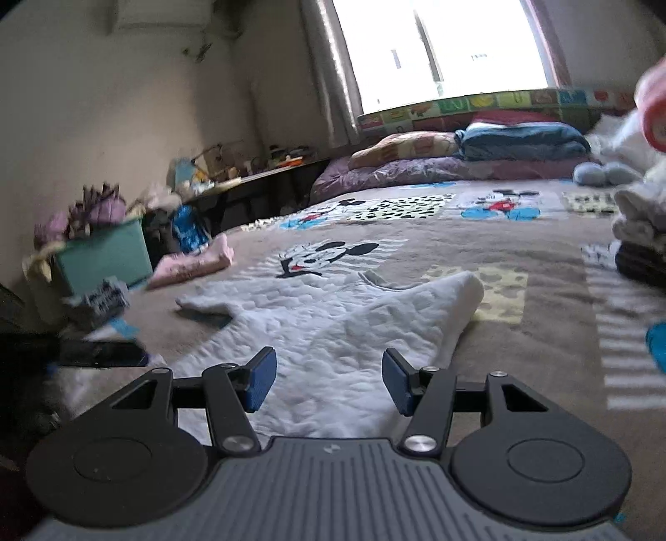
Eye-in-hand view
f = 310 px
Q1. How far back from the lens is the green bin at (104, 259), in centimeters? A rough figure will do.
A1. 110 cm.

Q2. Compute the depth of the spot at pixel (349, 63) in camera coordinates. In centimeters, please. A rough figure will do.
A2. 155 cm.

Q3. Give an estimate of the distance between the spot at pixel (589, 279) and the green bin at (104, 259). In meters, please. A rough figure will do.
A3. 1.52 m.

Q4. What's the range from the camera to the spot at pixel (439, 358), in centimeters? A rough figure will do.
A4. 21 cm.

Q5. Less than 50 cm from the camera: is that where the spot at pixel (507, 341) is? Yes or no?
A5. Yes.

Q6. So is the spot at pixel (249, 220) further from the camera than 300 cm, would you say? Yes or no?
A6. No.

